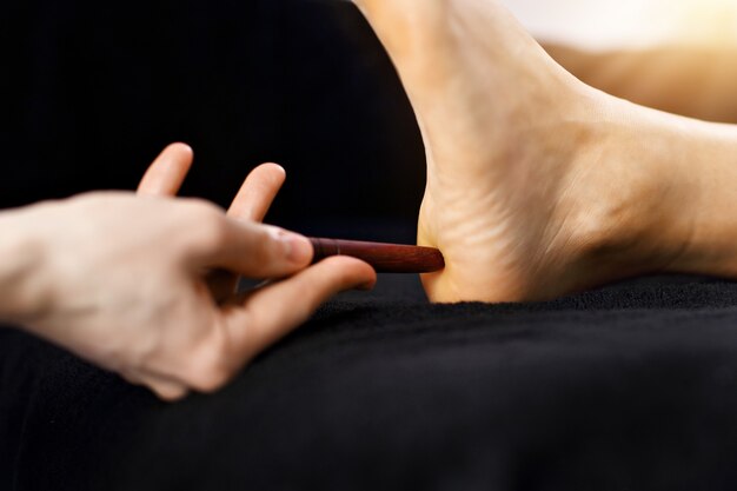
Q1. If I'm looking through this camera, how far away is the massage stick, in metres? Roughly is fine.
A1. 0.53 metres.

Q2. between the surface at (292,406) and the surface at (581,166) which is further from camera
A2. The surface at (581,166) is deeper.

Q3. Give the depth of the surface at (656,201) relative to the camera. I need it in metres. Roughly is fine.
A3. Roughly 0.59 metres.

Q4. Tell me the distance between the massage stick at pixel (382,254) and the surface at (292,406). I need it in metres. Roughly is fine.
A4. My estimate is 0.15 metres.

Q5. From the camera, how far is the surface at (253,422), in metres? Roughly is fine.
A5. It's about 0.40 metres away.

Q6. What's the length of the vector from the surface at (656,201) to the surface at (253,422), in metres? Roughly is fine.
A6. My estimate is 0.28 metres.

